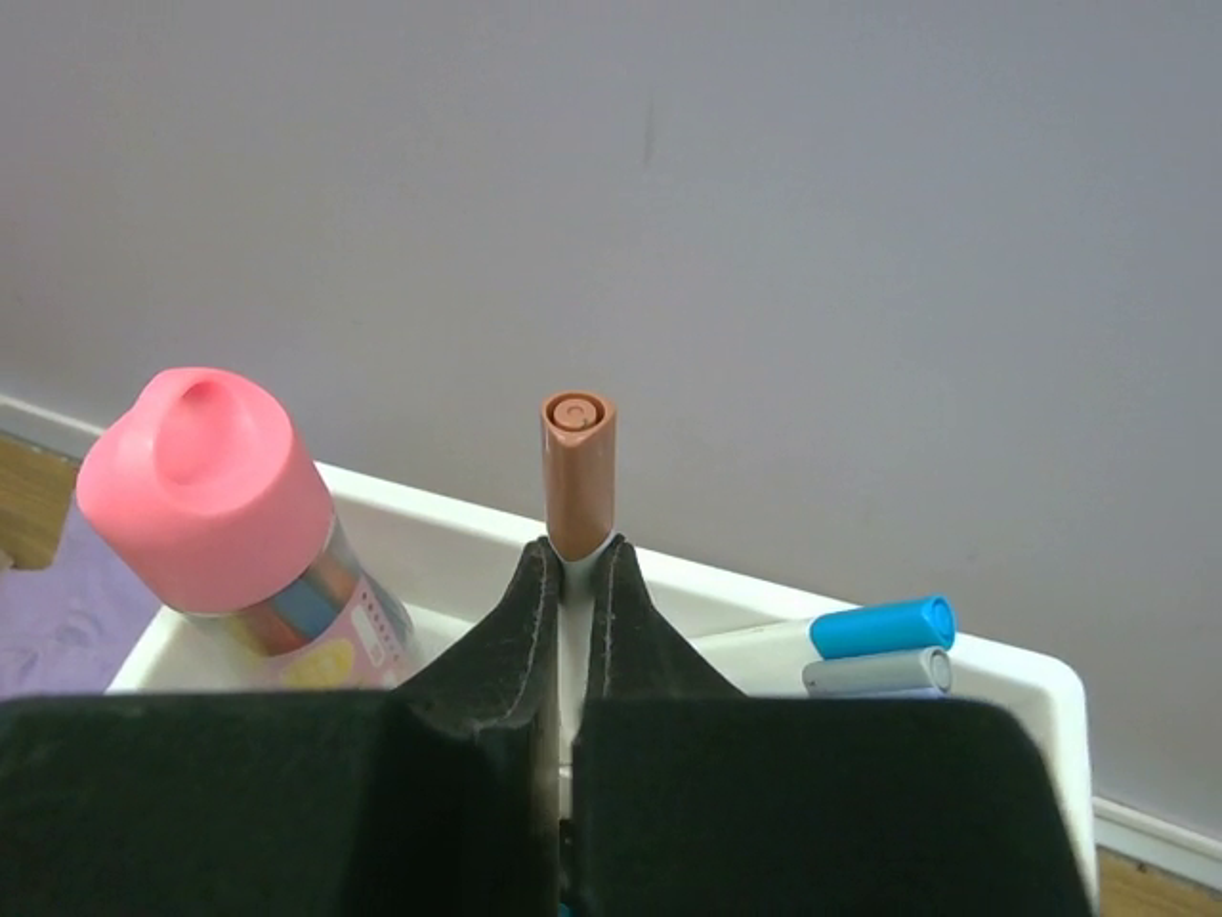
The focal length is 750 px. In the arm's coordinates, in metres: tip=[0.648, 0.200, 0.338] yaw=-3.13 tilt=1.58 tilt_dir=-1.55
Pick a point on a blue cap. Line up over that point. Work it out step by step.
Blue cap: at (923, 621)
Spot straight below the gripper: (585, 561)
Gap right in the image ~ 0.072 m
Gap up in the image ~ -0.004 m
Image right, in the arm's axes = (cos(yaw), sin(yaw)) = (cos(-3.13), sin(-3.13)) = (-1.000, -0.012)
Image up, in the arm's axes = (-sin(yaw), cos(yaw)) = (0.012, -1.000)
Move = gap right * image right + gap up * image up = 0.072 * (-1.000, -0.012) + (-0.004) * (0.012, -1.000) = (-0.072, 0.003) m
New position = tip + move = (0.648, 0.200) + (-0.072, 0.003) = (0.576, 0.203) m
Distance to move = sqrt((-0.072)**2 + 0.003**2) = 0.072 m
Lined up already (within 0.02 m)? 0.072 >= 0.02, so no
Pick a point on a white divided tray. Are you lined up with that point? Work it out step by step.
White divided tray: at (443, 553)
Spot straight below the gripper: (585, 561)
Gap right in the image ~ -0.045 m
Gap up in the image ~ 0.045 m
Image right, in the arm's axes = (cos(yaw), sin(yaw)) = (cos(-3.13), sin(-3.13)) = (-1.000, -0.012)
Image up, in the arm's axes = (-sin(yaw), cos(yaw)) = (0.012, -1.000)
Move = gap right * image right + gap up * image up = -0.045 * (-1.000, -0.012) + 0.045 * (0.012, -1.000) = (0.046, -0.044) m
New position = tip + move = (0.648, 0.200) + (0.046, -0.044) = (0.694, 0.156) m
Distance to move = sqrt(0.046**2 + (-0.044)**2) = 0.064 m
Lined up (within 0.02 m)? 0.064 >= 0.02, so no
